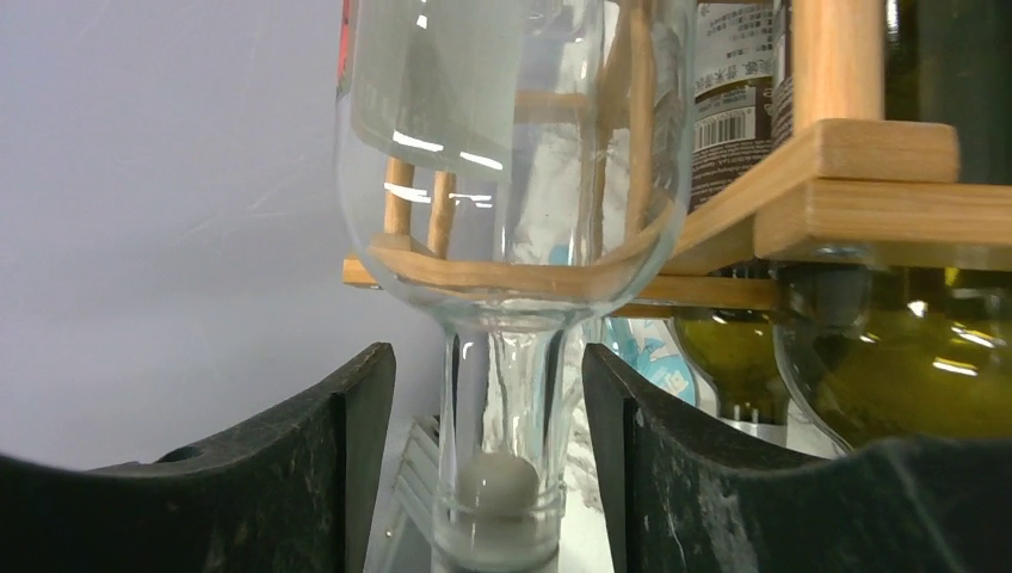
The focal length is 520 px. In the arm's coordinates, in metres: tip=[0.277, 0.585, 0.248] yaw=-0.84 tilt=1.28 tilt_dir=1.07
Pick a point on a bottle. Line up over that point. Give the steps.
Bottle: pixel (726, 340)
Where the gripper would land: (711, 379)
Error right in the image ≈ 0.012 m
Error up in the image ≈ 0.016 m
Image right, in the arm's axes = (cos(yaw), sin(yaw)) = (cos(-0.84), sin(-0.84)) = (0.667, -0.745)
Image up, in the arm's axes = (-sin(yaw), cos(yaw)) = (0.745, 0.667)
Move = error right * image right + error up * image up = 0.012 * (0.667, -0.745) + 0.016 * (0.745, 0.667) = (0.020, 0.002) m
Target = tip + move = (0.277, 0.585) + (0.020, 0.002) = (0.297, 0.587) m
Distance to move = sqrt(0.020^2 + 0.002^2) = 0.02010 m
Lined up before moving (within 0.02 m)? 0.02010 >= 0.02, so no
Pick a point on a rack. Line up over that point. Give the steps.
Rack: pixel (852, 197)
Where the gripper would land: (711, 379)
Error right in the image ≈ 0.098 m
Error up in the image ≈ 0.012 m
Image right, in the arm's axes = (cos(yaw), sin(yaw)) = (cos(-0.84), sin(-0.84)) = (0.667, -0.745)
Image up, in the arm's axes = (-sin(yaw), cos(yaw)) = (0.745, 0.667)
Move = error right * image right + error up * image up = 0.098 * (0.667, -0.745) + 0.012 * (0.745, 0.667) = (0.074, -0.065) m
Target = tip + move = (0.277, 0.585) + (0.074, -0.065) = (0.351, 0.520) m
Distance to move = sqrt(0.074^2 + (-0.065)^2) = 0.098 m
Lined up before moving (within 0.02 m)? 0.098 >= 0.02, so no
